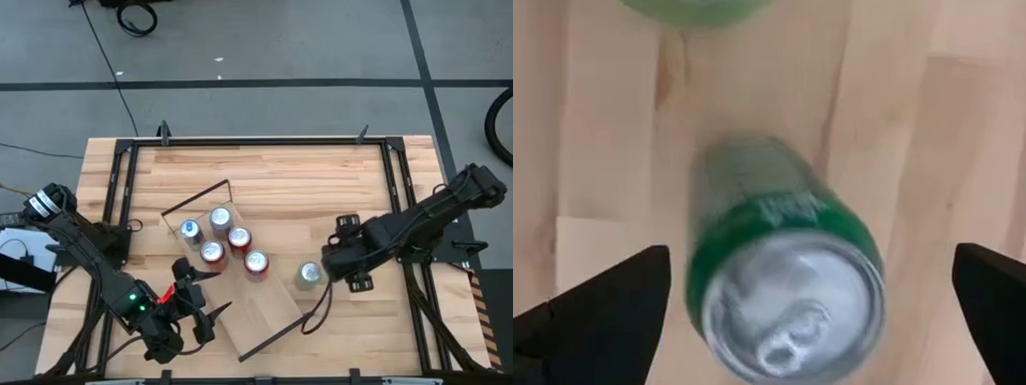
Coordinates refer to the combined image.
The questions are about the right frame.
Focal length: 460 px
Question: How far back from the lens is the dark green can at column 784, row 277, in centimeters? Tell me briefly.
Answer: The dark green can at column 784, row 277 is at a depth of 12.5 centimeters.

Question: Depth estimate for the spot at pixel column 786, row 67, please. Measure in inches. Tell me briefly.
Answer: The spot at pixel column 786, row 67 lies at roughly 9.1 inches from the camera.

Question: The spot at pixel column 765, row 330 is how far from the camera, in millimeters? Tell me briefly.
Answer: The range from the camera to the spot at pixel column 765, row 330 is 128 millimeters.

